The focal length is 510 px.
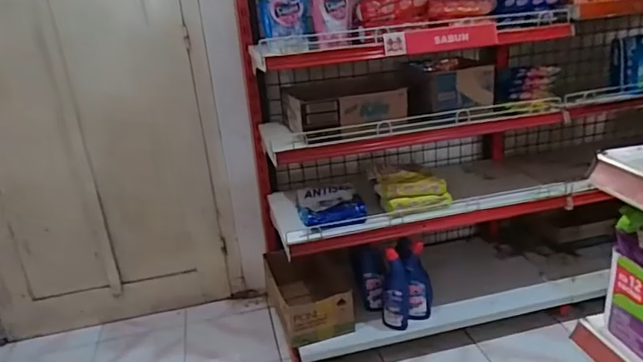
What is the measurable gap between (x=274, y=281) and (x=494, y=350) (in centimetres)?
69.2

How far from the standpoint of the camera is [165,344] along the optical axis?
5.359 feet

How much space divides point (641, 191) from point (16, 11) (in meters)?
1.532

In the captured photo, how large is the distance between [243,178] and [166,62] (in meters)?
0.461

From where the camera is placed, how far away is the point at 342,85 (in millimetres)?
1362

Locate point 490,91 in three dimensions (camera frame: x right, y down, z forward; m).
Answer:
(0.476, -0.253, 1.446)

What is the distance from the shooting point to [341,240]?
1.440 m

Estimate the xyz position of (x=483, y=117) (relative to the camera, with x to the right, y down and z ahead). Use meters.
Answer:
(0.463, -0.182, 1.465)

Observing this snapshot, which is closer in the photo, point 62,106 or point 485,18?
point 485,18

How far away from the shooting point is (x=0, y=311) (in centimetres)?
162.5

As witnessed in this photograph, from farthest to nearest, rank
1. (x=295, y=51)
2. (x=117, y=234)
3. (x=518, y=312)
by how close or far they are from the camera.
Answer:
(x=117, y=234) → (x=518, y=312) → (x=295, y=51)

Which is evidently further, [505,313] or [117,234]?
[117,234]

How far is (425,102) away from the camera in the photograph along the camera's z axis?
4.688ft

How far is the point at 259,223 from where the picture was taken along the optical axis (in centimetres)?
184.6

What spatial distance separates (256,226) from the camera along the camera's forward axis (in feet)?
5.995

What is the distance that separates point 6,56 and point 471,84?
1.302 m

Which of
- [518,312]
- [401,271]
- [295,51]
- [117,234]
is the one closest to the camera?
[295,51]

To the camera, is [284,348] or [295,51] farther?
[284,348]

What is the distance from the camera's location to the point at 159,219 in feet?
5.896

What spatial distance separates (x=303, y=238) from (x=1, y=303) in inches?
40.23

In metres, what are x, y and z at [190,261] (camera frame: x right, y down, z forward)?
(-0.468, 0.289, 1.834)

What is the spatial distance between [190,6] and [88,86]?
0.398m

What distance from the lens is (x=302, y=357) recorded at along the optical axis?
1.445 m
